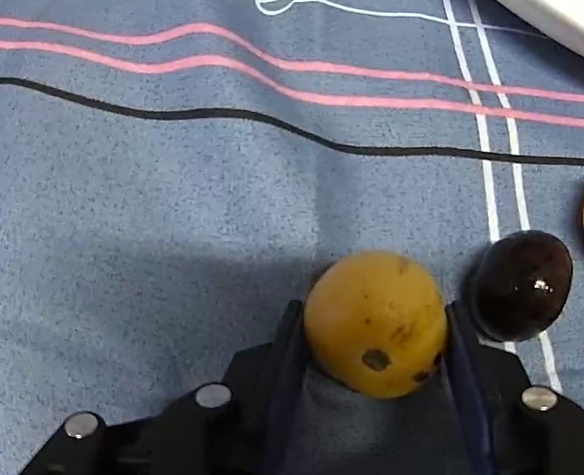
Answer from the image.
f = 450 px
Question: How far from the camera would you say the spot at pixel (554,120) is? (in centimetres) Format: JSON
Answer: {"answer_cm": 15.9}

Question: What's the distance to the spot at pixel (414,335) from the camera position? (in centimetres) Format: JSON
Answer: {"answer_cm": 9.8}

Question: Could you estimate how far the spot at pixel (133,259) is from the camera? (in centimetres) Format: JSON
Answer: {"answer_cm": 12.9}

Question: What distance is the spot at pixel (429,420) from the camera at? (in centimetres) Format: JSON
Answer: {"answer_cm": 11.8}

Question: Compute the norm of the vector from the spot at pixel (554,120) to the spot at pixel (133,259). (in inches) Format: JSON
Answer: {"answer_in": 6.6}

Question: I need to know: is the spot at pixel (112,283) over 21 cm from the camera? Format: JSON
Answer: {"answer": false}

